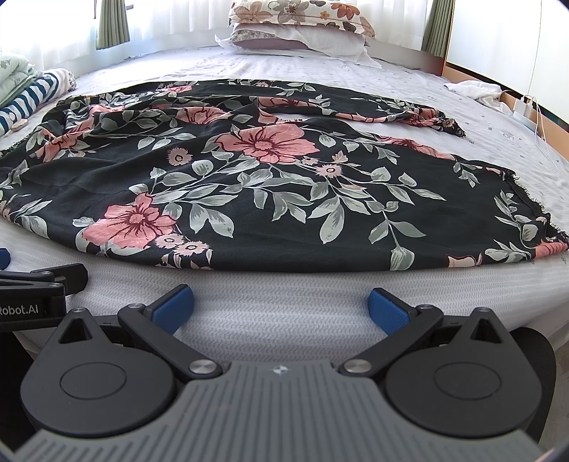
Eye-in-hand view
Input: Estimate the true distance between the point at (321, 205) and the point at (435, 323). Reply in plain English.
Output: 0.144 m or so.
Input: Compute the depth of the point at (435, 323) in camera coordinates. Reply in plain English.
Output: That's 0.072 m.
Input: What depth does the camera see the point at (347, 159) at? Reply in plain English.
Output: About 0.265 m.
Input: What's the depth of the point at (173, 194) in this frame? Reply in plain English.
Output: The point at (173, 194) sits about 0.206 m away.
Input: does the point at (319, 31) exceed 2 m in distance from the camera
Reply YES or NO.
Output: NO
